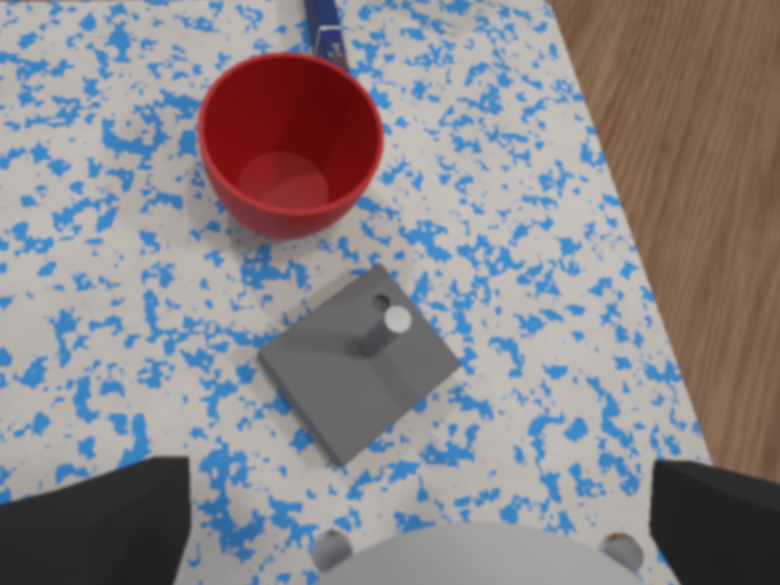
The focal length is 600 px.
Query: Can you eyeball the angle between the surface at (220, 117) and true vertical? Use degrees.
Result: ~7 deg
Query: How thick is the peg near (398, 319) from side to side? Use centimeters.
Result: ~0.9 cm
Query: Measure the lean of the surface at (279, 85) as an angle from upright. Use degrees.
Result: ~7 deg
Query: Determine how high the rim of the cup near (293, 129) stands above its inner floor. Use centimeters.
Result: ~5.3 cm
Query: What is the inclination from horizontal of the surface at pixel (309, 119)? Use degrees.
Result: ~74 deg
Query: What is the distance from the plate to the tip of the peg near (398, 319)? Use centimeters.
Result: ~4.5 cm
